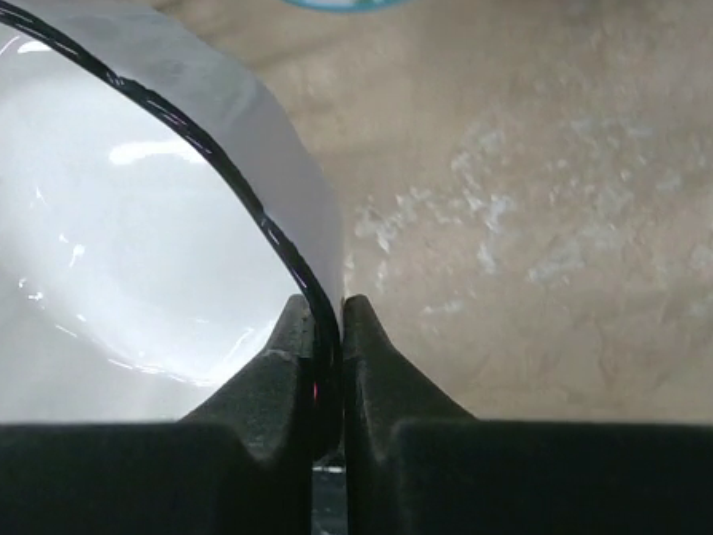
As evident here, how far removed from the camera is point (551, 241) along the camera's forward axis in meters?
0.299

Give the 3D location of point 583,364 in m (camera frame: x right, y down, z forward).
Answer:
(0.113, 0.048, 0.318)

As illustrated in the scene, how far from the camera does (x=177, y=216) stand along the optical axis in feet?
0.553

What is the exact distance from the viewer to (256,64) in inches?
12.94

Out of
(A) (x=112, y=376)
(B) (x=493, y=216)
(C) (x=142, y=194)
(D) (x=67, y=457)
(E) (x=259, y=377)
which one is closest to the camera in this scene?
(D) (x=67, y=457)

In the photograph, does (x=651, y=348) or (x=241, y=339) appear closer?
(x=241, y=339)

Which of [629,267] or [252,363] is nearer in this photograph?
[252,363]

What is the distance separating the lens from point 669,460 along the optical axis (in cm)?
3.4

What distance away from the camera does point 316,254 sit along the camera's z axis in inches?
4.57

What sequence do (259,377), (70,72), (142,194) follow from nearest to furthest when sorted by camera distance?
(259,377) < (70,72) < (142,194)

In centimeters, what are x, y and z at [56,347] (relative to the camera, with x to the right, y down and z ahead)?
(-9.2, 2.4, 18.9)

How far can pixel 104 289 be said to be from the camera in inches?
7.39

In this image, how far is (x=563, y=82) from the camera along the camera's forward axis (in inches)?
10.53

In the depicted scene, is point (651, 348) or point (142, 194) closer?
point (142, 194)

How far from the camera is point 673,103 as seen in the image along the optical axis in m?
0.253

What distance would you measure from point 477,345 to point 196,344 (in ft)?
0.630

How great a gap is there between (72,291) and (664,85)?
0.235 m

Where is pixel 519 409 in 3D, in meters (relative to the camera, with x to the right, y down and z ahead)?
(0.088, 0.077, 0.346)

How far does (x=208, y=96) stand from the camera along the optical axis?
0.110 metres

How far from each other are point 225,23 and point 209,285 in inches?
8.05

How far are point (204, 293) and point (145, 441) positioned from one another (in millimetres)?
147

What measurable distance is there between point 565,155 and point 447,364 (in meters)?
0.135

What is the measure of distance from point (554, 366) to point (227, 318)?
8.07 inches
